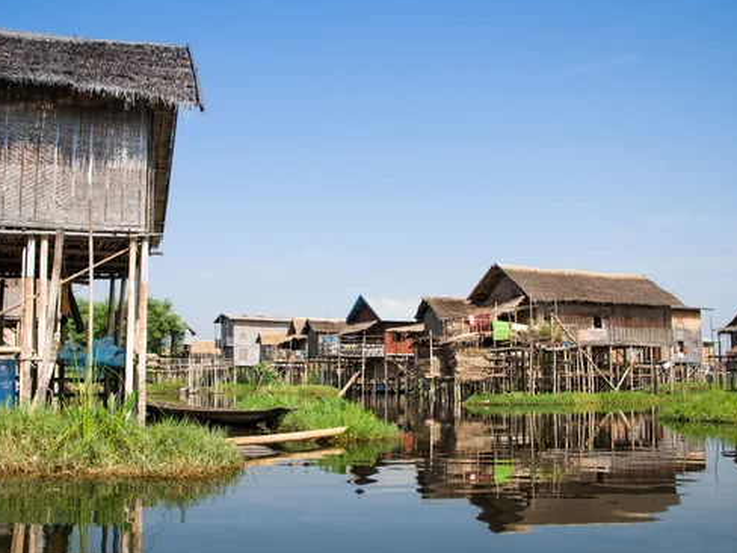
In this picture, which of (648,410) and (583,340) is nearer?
(648,410)

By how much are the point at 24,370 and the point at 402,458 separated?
609 cm

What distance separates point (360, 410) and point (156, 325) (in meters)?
39.4

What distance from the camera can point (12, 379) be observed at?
11.4 metres

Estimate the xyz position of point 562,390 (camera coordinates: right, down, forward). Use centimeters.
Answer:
(850, 500, 3486)

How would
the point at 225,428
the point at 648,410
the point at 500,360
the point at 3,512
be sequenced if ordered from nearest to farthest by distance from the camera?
the point at 3,512, the point at 225,428, the point at 648,410, the point at 500,360

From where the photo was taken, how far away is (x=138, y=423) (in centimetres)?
1075

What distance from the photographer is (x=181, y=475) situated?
975cm

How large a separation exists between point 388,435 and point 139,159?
24.0ft

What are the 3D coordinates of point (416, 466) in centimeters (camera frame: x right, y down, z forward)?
(72, 289, 1201)

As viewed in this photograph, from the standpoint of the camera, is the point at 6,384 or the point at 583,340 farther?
the point at 583,340

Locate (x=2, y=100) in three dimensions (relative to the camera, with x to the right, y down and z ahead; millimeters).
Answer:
(-5924, -2846, 12561)

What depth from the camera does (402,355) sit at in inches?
1556

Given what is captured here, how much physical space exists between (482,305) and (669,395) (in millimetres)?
9742

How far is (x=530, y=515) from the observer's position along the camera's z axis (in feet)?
26.5

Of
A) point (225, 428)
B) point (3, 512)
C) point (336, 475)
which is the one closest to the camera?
point (3, 512)

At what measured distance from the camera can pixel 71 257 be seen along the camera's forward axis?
16.0 m

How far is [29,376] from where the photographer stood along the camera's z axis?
11.8 m

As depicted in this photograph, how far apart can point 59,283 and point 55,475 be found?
4172mm

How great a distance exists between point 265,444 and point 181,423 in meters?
2.67

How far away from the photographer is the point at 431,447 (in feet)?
48.2

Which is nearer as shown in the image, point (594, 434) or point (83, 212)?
point (83, 212)

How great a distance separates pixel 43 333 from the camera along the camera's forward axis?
39.9 ft
